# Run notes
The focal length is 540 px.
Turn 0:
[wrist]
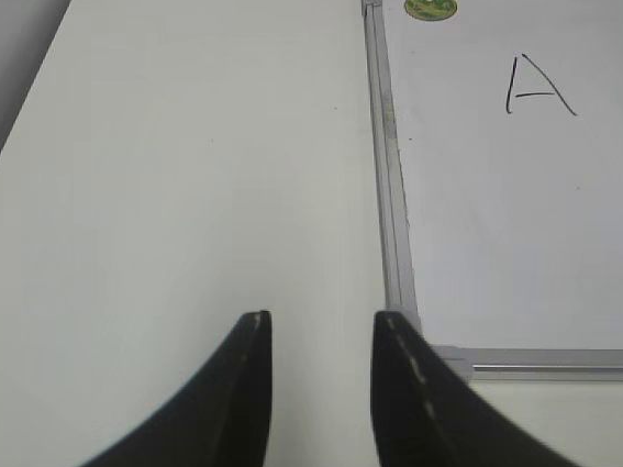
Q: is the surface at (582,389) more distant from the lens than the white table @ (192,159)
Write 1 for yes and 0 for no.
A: 0
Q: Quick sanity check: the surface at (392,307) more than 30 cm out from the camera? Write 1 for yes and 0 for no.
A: 1
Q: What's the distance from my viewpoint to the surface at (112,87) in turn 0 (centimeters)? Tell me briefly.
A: Somewhere near 53 cm.
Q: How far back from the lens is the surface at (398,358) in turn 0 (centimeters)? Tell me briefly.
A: 10 cm or so.
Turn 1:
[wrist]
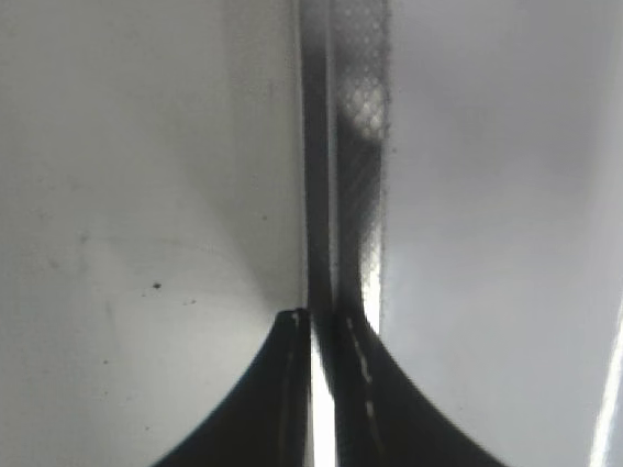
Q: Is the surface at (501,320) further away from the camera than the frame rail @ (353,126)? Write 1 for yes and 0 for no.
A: 1
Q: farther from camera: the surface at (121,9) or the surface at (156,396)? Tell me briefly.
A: The surface at (156,396), I'd say.
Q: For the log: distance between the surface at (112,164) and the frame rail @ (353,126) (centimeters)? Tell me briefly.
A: Around 5 cm, point to point.
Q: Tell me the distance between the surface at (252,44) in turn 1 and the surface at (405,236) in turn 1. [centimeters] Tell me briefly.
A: Roughly 6 cm.
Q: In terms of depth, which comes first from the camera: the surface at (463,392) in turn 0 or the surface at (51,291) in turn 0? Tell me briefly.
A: Closer: the surface at (463,392) in turn 0
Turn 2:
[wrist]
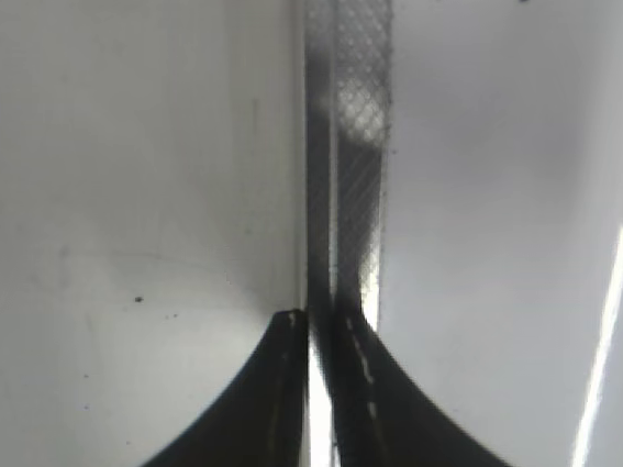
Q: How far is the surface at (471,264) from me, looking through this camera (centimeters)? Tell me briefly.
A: Roughly 13 cm from the viewpoint.
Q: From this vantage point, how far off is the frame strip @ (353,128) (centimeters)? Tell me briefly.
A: Estimated at 11 cm.
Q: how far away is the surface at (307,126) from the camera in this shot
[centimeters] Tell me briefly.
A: 11 cm from the camera.
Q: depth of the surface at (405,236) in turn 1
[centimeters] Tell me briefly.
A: Estimated at 13 cm.
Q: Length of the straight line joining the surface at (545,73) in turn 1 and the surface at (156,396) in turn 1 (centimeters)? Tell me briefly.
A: Roughly 12 cm in a straight line.
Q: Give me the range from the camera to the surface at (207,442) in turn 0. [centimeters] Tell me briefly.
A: 7 cm from the camera.
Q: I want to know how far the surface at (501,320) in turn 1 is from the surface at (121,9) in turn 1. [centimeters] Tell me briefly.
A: 11 cm or so.
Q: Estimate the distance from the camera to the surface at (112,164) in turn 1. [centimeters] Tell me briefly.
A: Maybe 12 cm.
